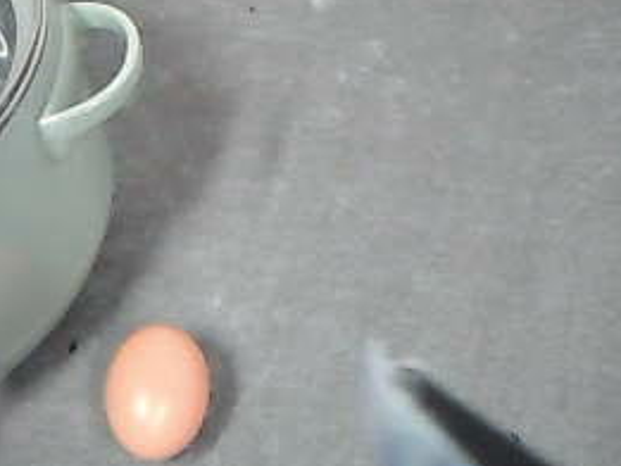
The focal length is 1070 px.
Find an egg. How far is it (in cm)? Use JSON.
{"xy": [160, 369], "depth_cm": 43.0}
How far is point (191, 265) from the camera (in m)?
0.507
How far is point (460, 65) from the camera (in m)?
0.562
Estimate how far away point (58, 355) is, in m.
0.485
